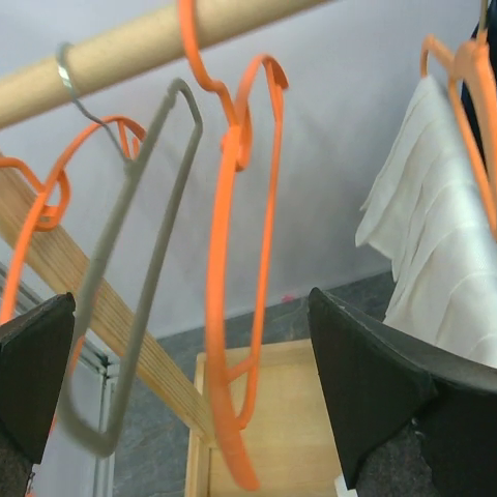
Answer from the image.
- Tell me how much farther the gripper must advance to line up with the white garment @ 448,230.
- 12.9 cm
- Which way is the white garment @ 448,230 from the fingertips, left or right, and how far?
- right 19.9 cm
